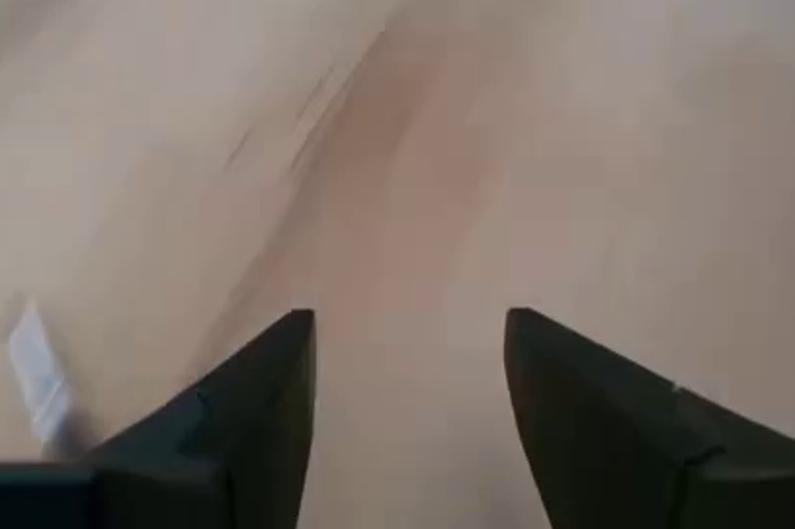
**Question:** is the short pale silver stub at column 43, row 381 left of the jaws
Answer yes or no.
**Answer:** Yes

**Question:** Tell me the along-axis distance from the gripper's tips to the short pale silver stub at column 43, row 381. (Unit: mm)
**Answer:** Approx. 18 millimetres

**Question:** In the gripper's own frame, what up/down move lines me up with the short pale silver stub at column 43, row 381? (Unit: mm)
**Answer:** Down: 20 millimetres

